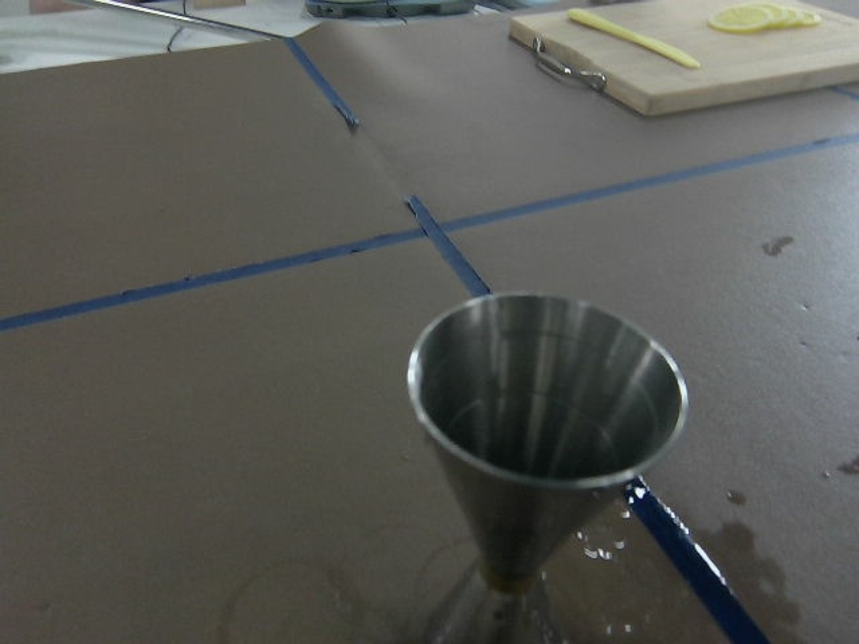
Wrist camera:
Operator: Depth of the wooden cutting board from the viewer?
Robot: 51.4 cm
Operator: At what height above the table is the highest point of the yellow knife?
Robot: 2.2 cm
